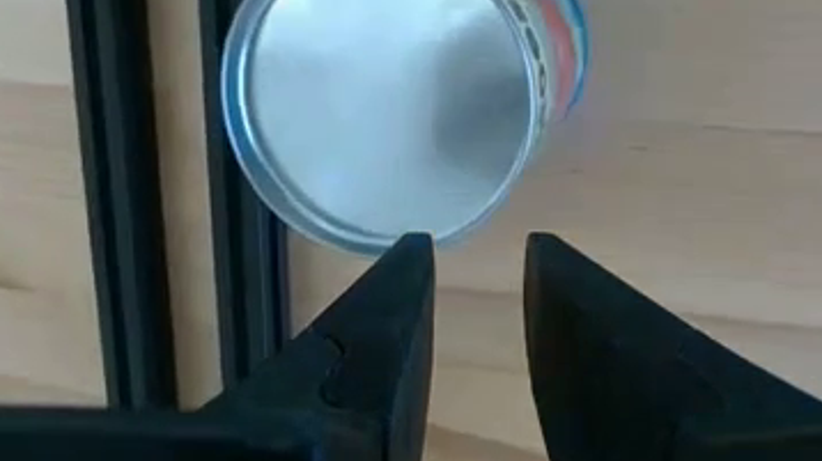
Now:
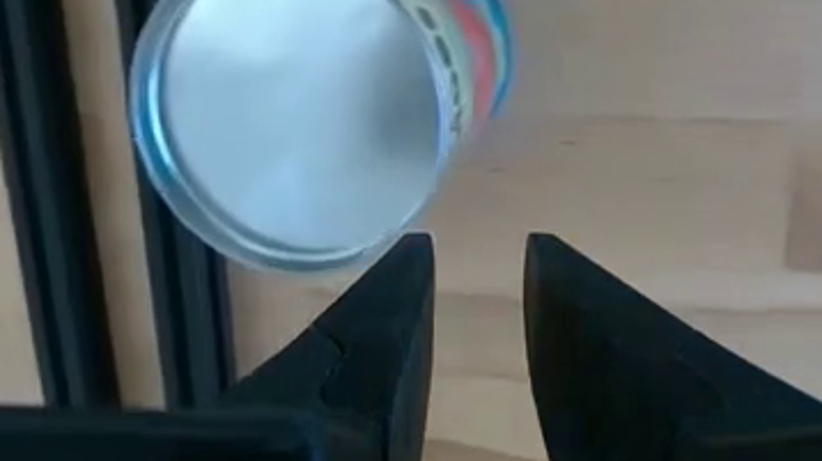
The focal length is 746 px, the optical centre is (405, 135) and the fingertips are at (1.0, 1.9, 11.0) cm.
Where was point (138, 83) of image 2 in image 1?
[228, 61]
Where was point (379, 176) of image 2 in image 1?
[460, 167]
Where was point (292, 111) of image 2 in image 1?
[377, 96]
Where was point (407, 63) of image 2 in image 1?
[496, 53]
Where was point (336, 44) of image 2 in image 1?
[424, 32]
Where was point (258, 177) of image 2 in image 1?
[337, 161]
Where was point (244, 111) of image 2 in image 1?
[330, 93]
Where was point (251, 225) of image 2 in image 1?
[328, 209]
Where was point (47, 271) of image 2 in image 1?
[115, 246]
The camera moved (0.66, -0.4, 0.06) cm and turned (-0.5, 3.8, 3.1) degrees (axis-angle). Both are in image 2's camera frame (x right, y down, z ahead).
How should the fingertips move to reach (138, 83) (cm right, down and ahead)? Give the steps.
In image 1: (228, 61)
Lens distortion: small
Corrected for the turn = (228, 61) rotated by (0.5, -3.8, -3.1) degrees = (171, 64)
Disparity in x = 171 − 138 = 33 px
Pixels from centre = 171 − 405 = -234 px
Depth = (focal length × move right − pixels from centre × move ahead) ÷ disparity = (746 × 0.66 − (-234) × 0.06) ÷ 33 = (492.36 − (-14.04)) ÷ 33 = 506.4 ÷ 33 = 15.3 cm
Right of the camera = (x − centre x) × depth ÷ focal length = (138 − 405) × 15.3 ÷ 746 = -5.5 cm
Down from the camera = (y − centre y) × depth ÷ focal length = (83 − 135) × 15.3 ÷ 746 = -1.1 cm
Offset = (right, down, depth) − fingertips = (-5.5, -1.1, 15.3) − (1.0, 1.9, 11.0) = (-6.5, -3.0, 4.3) cm
Would closing now pinch that exact spot? no
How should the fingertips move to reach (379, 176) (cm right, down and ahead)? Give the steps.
In image 1: (460, 167)
Lens distortion: small
Corrected for the turn = (460, 167) rotated by (0.5, -3.8, -3.1) degrees = (412, 159)
Disparity in x = 412 − 379 = 33 px
Pixels from centre = 412 − 405 = 7 px
Depth = (focal length × move right − pixels from centre × move ahead) ÷ disparity = (746 × 0.66 − 7 × 0.06) ÷ 33 = (492.36 − 0.42) ÷ 33 = 491.94 ÷ 33 = 14.9 cm
Right of the camera = (x − centre x) × depth ÷ focal length = (379 − 405) × 14.9 ÷ 746 = -0.5 cm
Down from the camera = (y − centre y) × depth ÷ focal length = (176 − 135) × 14.9 ÷ 746 = 0.8 cm
Offset = (right, down, depth) − fingertips = (-0.5, 0.8, 14.9) − (1.0, 1.9, 11.0) = (-1.5, -1.1, 3.9) cm
Would closing now pinch that exact spot? no
